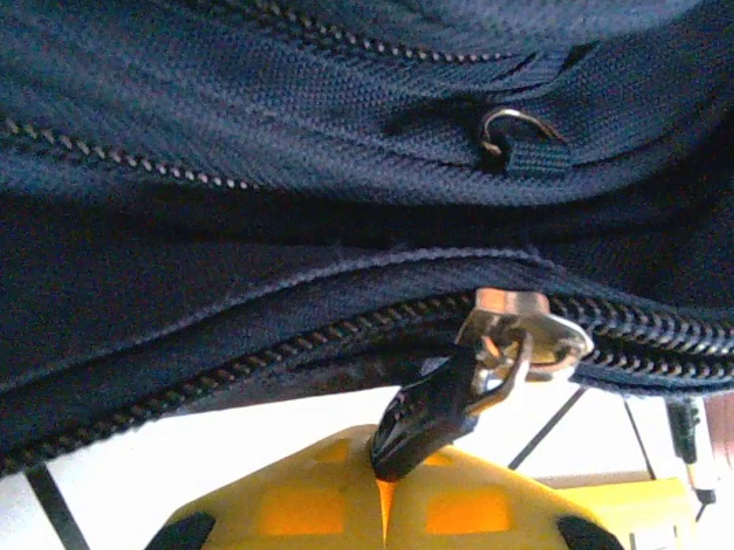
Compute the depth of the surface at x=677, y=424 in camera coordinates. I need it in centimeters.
26.1
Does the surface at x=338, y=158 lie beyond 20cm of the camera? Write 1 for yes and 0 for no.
0
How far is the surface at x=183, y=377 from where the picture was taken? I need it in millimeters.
82
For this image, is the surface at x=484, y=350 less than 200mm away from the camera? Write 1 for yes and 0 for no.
1
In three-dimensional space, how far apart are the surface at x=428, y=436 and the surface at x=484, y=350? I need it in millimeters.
13
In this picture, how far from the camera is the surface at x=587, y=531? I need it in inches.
2.4
